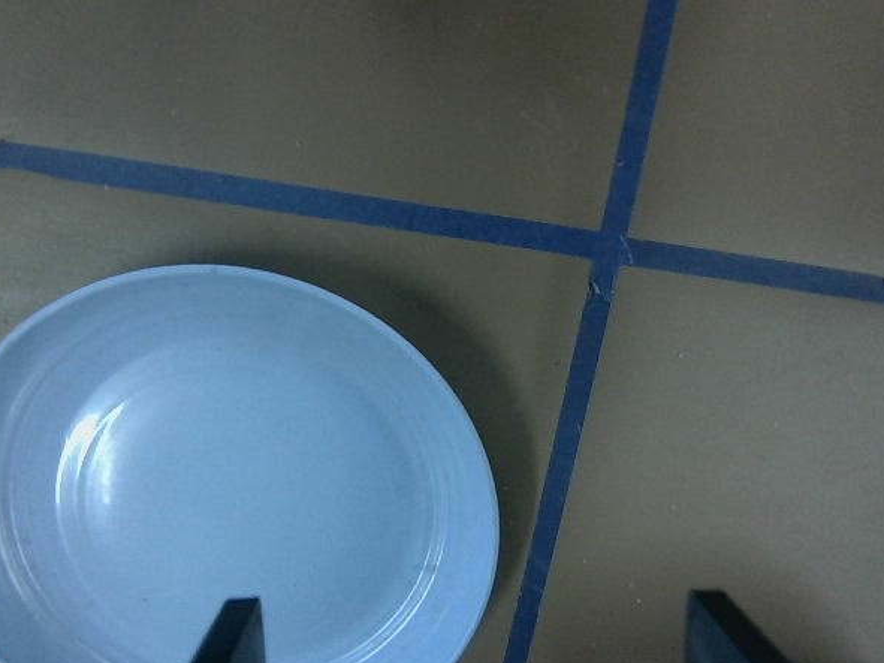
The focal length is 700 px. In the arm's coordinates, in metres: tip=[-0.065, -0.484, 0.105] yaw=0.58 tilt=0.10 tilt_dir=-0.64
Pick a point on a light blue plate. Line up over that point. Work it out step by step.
Light blue plate: pixel (192, 437)
Going straight down, the gripper lands at: (441, 462)
Offset right in the image ≈ -0.092 m
Offset up in the image ≈ 0.010 m
Image right, in the arm's axes = (cos(yaw), sin(yaw)) = (cos(0.58), sin(0.58)) = (0.836, 0.548)
Image up, in the arm's axes = (-sin(yaw), cos(yaw)) = (-0.548, 0.836)
Move = offset right × image right + offset up × image up = -0.092 × (0.836, 0.548) + 0.010 × (-0.548, 0.836) = (-0.082, -0.042) m
Target = tip + move = (-0.065, -0.484) + (-0.082, -0.042) = (-0.147, -0.526) m
Length of the move = √((-0.082)² + (-0.042)²) = 0.092 m
Lined up to begin with (within 0.02 m)? 0.092 ≥ 0.02, so no
